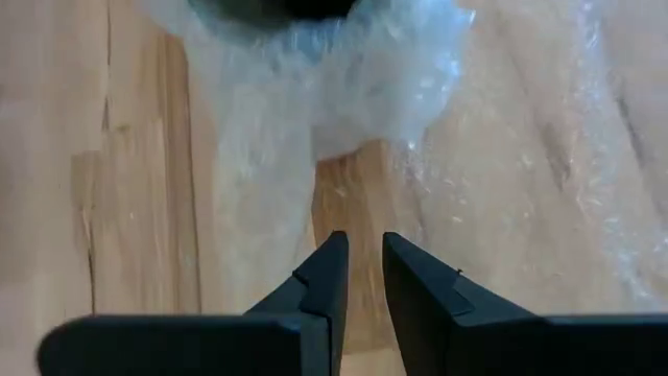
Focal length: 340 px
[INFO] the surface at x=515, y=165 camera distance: 0.19 m
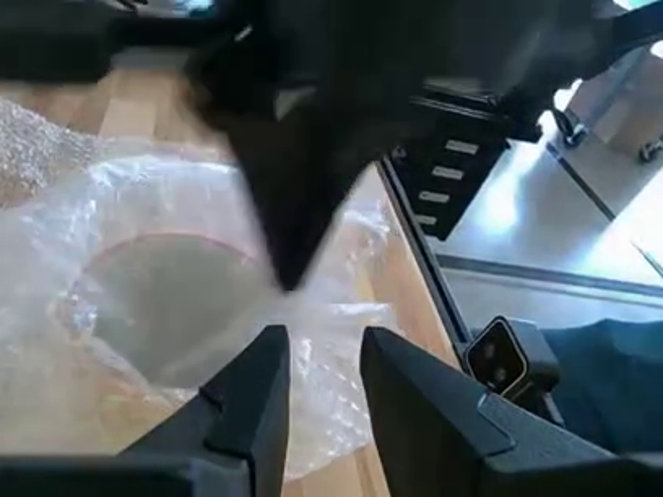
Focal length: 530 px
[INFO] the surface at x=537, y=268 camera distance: 1.98 m
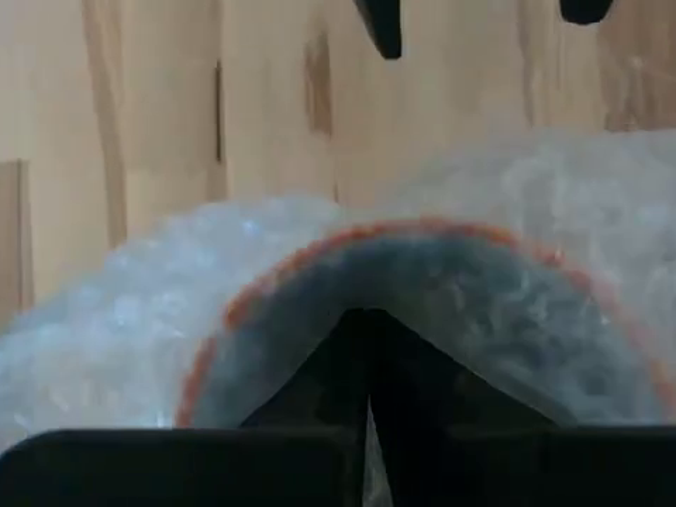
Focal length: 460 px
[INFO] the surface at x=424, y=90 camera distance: 0.17 m
